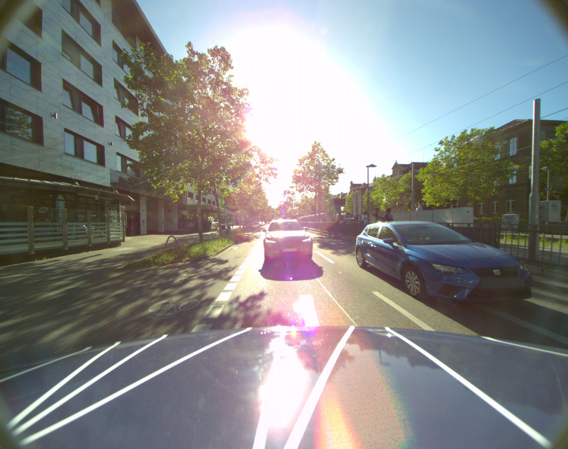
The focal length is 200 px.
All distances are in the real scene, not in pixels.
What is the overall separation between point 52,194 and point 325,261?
15235 millimetres

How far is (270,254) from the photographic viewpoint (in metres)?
7.28

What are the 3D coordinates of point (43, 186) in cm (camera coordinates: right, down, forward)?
(-1283, -211, 1058)

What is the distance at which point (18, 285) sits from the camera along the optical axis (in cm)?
528

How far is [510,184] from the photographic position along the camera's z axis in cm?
3274

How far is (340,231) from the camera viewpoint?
16892mm

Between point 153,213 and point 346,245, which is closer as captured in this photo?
point 346,245

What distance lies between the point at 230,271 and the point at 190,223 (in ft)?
93.8

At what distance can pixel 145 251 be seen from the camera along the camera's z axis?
36.6 ft

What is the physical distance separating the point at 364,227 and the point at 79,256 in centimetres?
1516

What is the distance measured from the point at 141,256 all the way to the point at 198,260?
348 centimetres

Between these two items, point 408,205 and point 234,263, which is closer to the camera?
point 234,263

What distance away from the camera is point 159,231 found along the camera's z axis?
25.8 meters

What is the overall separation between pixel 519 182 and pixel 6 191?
180 ft

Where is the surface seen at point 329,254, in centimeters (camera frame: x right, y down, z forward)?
(216, 138, 980)

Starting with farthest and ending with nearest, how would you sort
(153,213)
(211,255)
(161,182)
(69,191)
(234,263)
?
(153,213) → (161,182) → (69,191) → (211,255) → (234,263)

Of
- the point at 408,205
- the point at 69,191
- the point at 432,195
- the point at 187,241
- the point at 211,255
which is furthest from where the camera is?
the point at 408,205

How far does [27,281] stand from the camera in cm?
559

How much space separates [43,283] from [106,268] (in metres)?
1.78

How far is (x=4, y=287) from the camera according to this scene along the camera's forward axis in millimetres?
5183

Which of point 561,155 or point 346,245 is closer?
point 346,245

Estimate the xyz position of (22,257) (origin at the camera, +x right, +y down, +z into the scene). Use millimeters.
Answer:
(-9692, 1126, 7363)

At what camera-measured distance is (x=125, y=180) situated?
684 inches
